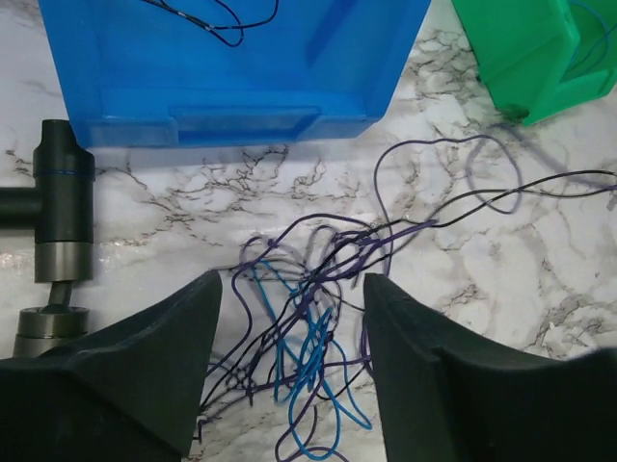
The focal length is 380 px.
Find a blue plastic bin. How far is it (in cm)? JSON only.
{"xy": [148, 79], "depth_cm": 21.4}
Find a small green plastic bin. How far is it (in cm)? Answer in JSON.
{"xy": [545, 52], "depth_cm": 27.5}
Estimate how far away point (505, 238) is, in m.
0.31
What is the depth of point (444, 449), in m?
0.06
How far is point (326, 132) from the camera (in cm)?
21.6
